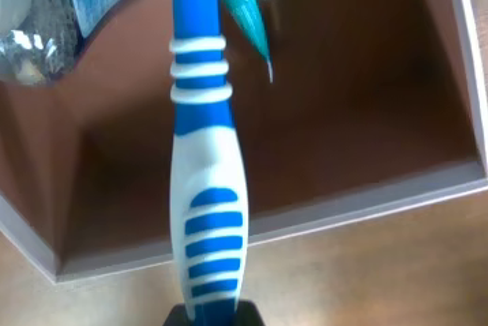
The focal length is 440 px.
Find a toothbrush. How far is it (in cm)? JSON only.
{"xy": [209, 184], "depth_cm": 7.3}
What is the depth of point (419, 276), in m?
0.29
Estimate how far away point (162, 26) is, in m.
0.22
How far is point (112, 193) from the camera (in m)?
0.27
